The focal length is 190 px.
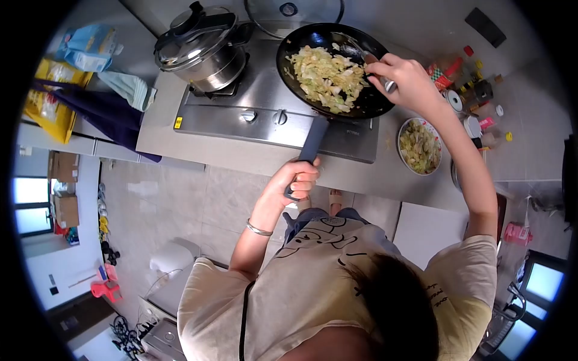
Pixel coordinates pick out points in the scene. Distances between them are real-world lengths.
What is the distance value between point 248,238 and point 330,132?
0.37m

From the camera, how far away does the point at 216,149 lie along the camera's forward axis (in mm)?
556

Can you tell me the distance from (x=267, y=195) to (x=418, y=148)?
0.48 metres

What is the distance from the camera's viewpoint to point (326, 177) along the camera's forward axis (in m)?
0.54

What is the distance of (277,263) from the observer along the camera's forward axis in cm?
26.5

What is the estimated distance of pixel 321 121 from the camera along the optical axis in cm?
36.5

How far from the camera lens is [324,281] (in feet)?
0.71

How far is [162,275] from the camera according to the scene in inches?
37.81

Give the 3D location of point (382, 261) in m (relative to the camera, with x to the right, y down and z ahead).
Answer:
(0.120, 0.111, 0.221)

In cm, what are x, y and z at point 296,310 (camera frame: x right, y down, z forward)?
(0.1, 15.1, 17.8)

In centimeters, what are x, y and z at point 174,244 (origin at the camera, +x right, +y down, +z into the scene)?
(-118.7, 60.9, 143.4)

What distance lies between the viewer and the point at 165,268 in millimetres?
1048

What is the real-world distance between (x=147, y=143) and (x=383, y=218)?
1726 millimetres

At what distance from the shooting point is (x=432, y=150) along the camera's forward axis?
1.608ft

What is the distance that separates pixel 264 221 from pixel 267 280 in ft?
0.42

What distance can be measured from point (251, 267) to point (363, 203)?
4.159 ft

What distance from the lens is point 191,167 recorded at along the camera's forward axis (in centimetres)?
145.4

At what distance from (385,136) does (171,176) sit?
1.76m
